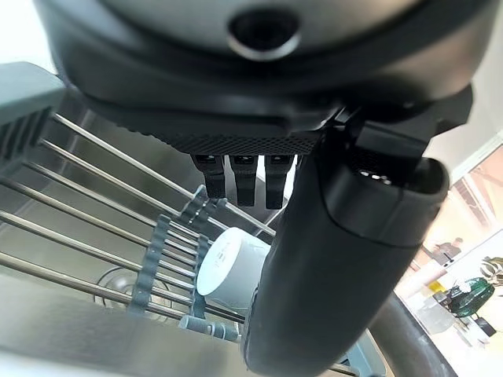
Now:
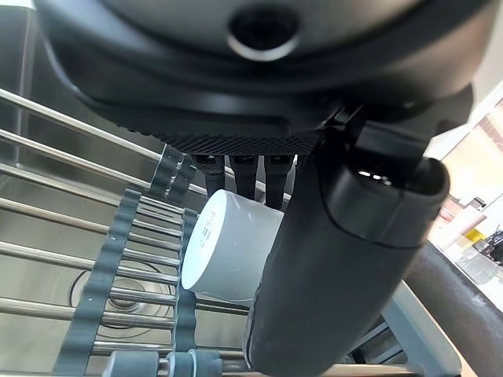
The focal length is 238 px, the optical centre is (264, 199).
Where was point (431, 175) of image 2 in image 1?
on the gripper
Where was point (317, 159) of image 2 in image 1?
on the gripper
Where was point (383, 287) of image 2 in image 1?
on the gripper
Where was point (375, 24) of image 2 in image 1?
on the gripper
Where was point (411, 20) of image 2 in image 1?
on the gripper
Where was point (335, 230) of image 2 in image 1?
on the gripper
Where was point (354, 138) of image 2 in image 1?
on the gripper
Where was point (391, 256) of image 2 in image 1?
on the gripper
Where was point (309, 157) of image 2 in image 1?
on the gripper
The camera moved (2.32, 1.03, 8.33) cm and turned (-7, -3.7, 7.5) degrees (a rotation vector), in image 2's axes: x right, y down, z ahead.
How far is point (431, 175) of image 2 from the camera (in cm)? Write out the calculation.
In image 1: it moves with the camera, so can't triangulate
Depth ≈ 5.1 cm
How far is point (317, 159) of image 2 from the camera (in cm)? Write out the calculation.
In image 1: it moves with the camera, so can't triangulate
Depth ≈ 5.4 cm
